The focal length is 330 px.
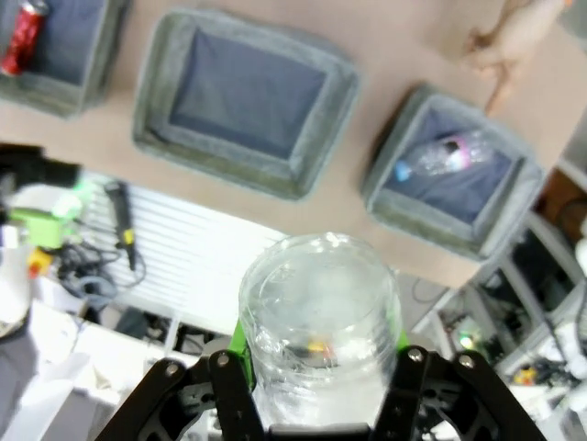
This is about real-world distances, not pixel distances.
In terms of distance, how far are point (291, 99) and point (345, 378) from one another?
44.9cm

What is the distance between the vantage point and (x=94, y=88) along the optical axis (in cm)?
42.2

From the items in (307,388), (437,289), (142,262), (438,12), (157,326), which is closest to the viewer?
(307,388)

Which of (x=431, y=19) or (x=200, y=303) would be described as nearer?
(x=431, y=19)

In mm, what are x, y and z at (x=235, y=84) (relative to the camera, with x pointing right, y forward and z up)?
(-85, 470, 216)

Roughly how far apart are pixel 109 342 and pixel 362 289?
3.383ft

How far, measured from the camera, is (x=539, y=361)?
119.2cm

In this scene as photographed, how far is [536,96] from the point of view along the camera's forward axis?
1.504 feet

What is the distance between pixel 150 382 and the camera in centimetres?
9.4

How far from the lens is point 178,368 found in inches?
3.97

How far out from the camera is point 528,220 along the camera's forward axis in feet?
4.825

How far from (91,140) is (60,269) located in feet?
1.839

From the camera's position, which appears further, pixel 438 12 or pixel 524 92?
pixel 524 92

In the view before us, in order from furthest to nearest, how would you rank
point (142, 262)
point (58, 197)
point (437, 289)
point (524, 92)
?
point (437, 289) > point (142, 262) > point (58, 197) > point (524, 92)

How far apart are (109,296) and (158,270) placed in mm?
224

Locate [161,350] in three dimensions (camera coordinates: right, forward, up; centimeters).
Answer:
(-39.1, 92.1, -36.4)

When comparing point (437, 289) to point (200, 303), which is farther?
point (437, 289)

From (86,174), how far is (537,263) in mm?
2064

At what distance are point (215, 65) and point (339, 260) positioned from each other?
433 mm

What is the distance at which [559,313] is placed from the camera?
107.8 cm

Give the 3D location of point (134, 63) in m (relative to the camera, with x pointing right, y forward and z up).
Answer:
(-0.247, 0.447, 0.259)

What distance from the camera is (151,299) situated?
3.100 feet

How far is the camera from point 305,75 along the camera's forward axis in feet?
1.516
